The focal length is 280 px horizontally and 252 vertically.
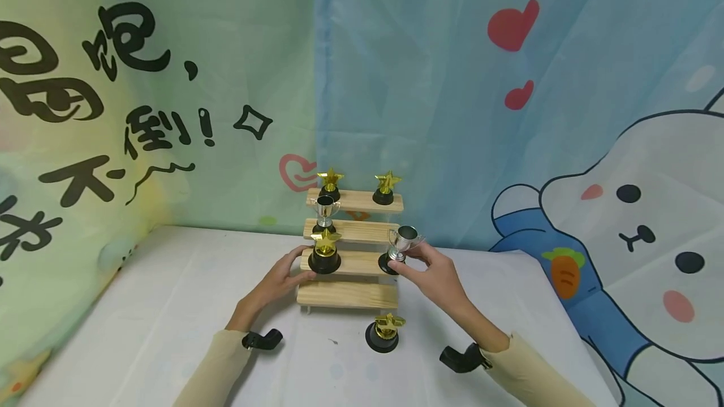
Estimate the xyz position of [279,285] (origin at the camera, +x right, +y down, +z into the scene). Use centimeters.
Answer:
(-13.2, 17.5, 54.0)

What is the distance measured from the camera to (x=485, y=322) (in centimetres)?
38.1

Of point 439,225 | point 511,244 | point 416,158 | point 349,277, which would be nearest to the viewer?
point 416,158

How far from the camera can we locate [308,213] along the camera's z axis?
0.702 m

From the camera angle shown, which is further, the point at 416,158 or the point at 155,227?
the point at 155,227

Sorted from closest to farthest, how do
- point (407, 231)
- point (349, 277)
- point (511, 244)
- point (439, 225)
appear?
point (407, 231)
point (349, 277)
point (439, 225)
point (511, 244)

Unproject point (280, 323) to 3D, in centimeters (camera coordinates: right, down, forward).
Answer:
(-13.5, 26.6, 56.5)

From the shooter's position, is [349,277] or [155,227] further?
[155,227]

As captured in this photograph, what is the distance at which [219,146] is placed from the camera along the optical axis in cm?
56.8

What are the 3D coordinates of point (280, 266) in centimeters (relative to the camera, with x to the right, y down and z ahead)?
(-13.3, 13.8, 55.9)

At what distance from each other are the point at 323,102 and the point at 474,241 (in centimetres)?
55.5

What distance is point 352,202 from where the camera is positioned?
0.586 meters

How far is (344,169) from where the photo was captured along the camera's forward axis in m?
0.575

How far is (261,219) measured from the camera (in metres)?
0.716

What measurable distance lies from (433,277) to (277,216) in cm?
43.3

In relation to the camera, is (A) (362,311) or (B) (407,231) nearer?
(B) (407,231)

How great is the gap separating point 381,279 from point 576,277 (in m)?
0.463

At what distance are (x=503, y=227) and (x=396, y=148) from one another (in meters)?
0.404

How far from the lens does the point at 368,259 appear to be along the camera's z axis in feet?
1.892

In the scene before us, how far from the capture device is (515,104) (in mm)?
466

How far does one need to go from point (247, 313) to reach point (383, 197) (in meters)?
0.352

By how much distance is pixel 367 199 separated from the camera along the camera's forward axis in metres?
0.590

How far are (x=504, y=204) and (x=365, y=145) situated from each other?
0.515 m
